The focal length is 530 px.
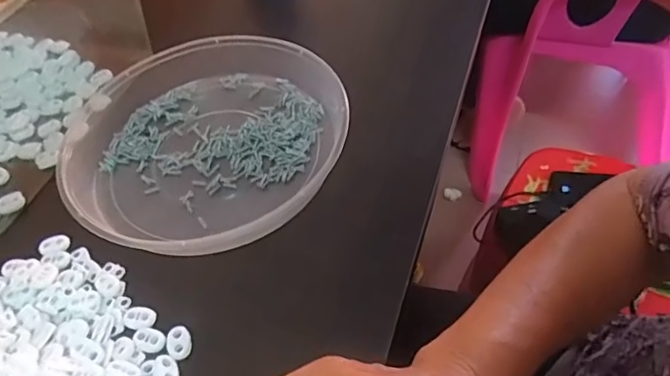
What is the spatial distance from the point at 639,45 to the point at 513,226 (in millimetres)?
564

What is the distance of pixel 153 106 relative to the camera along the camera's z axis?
1.657ft

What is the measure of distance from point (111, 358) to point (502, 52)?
1.033 metres

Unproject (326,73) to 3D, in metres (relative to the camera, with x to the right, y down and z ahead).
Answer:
(-0.007, -0.103, 0.474)

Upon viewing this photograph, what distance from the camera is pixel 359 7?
83.9cm

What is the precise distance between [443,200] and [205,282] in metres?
1.010

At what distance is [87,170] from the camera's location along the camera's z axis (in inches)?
18.08

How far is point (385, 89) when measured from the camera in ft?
3.058

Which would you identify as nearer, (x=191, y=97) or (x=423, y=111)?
(x=191, y=97)

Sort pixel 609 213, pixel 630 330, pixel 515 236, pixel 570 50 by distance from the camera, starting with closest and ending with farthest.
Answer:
pixel 609 213, pixel 630 330, pixel 515 236, pixel 570 50

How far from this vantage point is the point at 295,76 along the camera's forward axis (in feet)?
1.643

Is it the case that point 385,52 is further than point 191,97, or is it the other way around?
point 385,52

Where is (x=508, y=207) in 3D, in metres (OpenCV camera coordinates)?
(0.238, 0.027, 0.722)

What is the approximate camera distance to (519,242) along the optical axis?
69.6 centimetres

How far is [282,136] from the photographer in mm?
459

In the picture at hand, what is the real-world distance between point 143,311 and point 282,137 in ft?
0.599

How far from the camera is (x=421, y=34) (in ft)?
2.841

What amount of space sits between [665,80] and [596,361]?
0.947 metres

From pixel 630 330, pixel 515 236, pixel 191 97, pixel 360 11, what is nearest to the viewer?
pixel 630 330

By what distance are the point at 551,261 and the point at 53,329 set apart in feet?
1.068

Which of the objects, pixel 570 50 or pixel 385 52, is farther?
pixel 570 50

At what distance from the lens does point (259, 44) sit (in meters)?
0.500

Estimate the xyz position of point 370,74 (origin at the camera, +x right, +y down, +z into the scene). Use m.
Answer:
(0.061, -0.196, 0.911)
